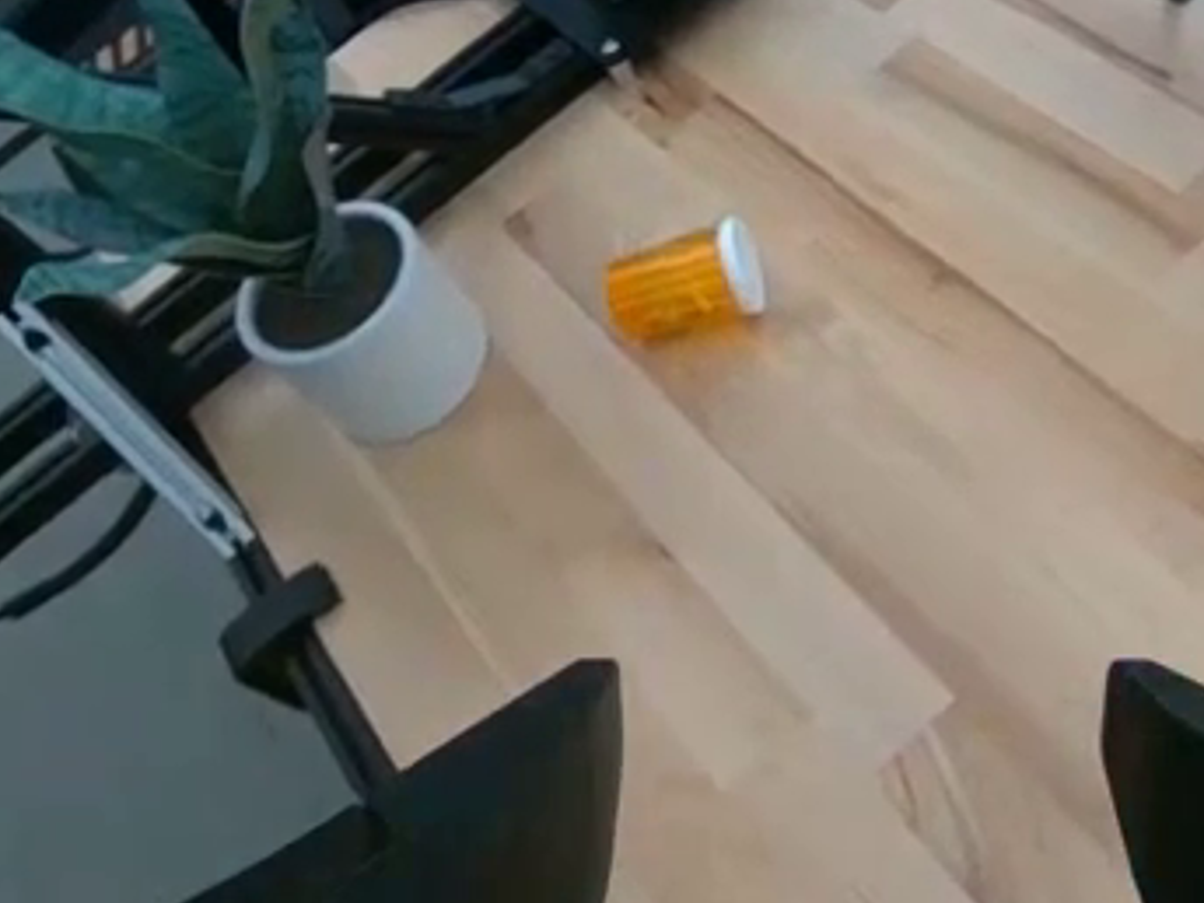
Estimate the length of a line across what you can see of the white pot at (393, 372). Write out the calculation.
True size ≈ 8.9 cm
Opposite edges: (298, 389), (444, 270)
Size in pixels = √((444 - 298)² + (389 - 270)²) = 188 px
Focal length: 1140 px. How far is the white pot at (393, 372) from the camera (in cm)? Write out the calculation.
Depth = focal length × true size / size in pixels = 1140 × 8.9 / 188 = 54.0 cm
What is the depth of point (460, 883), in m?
0.065
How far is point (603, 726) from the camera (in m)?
0.096
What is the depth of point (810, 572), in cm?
47.8
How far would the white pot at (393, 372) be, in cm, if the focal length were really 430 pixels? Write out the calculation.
Depth = focal length × true size / size in pixels = 430 × 8.9 / 188 = 20.4 cm
